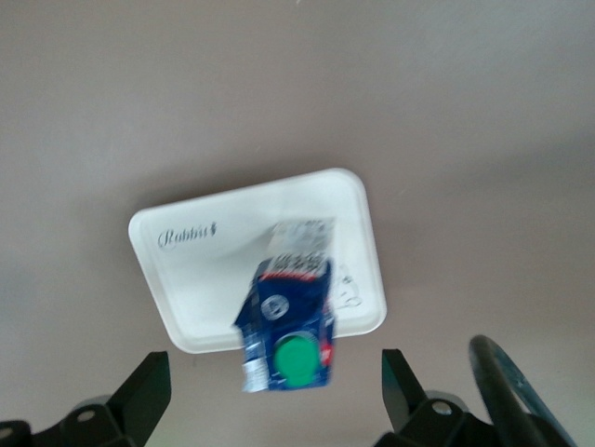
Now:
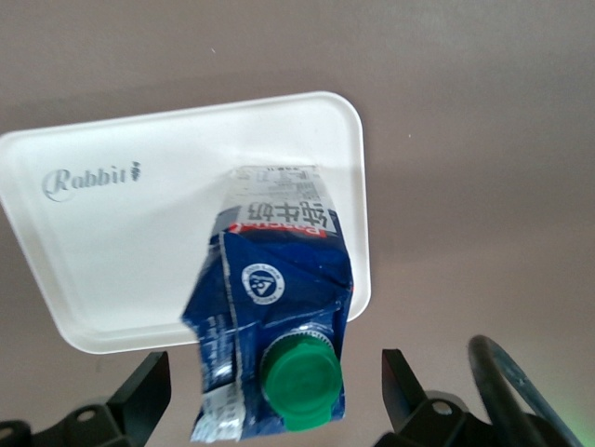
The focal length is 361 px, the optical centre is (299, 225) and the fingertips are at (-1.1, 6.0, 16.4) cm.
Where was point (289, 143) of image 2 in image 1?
[314, 204]
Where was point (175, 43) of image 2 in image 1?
[234, 146]
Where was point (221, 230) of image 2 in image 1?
[258, 275]
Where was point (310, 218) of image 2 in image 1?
[312, 265]
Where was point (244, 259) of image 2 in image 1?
[268, 293]
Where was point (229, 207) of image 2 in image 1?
[266, 258]
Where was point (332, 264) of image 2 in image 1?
[317, 293]
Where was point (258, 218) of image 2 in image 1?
[280, 266]
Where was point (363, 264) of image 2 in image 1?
[375, 287]
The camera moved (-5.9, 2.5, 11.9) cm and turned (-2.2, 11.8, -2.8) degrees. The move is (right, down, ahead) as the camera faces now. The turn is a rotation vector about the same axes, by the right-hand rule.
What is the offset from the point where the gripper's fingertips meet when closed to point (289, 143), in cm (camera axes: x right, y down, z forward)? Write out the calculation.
Same point in image 1: (314, 204)
Lens distortion: small
With the camera's turn undone = (314, 204) rotated by (2.2, -11.8, 2.8) degrees = (240, 189)
Shift in x = 240 - 289 = -49 px
Pixels from centre = 240 - 299 = -59 px
Depth = (focal length · move right - pixels from centre · move ahead) / shift = (361 · (-5.9) - (-59) · 11.9) / (-49) = (-2129.9 - (-702.1)) / (-49) = -1427.8 / (-49) = 29.1 cm
Right of the camera = (x - centre x) · depth / focal length = (289 - 299) · 29.1 / 361 = -0.8 cm
Down from the camera = (y - centre y) · depth / focal length = (143 - 225) · 29.1 / 361 = -6.6 cm
Offset = (right, down, depth) - fingertips = (-0.8, -6.6, 29.1) - (-1.1, 6.0, 16.4) = (0.3, -12.6, 12.7) cm
If I closed now, would that point be between the fingertips? no
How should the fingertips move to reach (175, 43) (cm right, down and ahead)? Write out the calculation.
Same point in image 1: (234, 146)
Lens distortion: small
With the camera's turn undone = (234, 146) rotated by (2.2, -11.8, 2.8) degrees = (157, 121)
Shift in y = 121 - 43 = 78 px
Pixels from centre = 121 - 225 = -104 px
Depth = (focal length · move down - pixels from centre · move ahead) / shift = (361 · 2.5 - (-104) · 11.9) / 78 = (902.5 - (-1237.6)) / 78 = 2140.1 / 78 = 27.4 cm
Right of the camera ≈ -9.6 cm
Down from the camera ≈ -13.9 cm
Offset = (right, down, depth) - fingertips = (-9.6, -13.9, 27.4) - (-1.1, 6.0, 16.4) = (-8.5, -19.9, 11.0) cm
If I closed now, would that point be between the fingertips? no
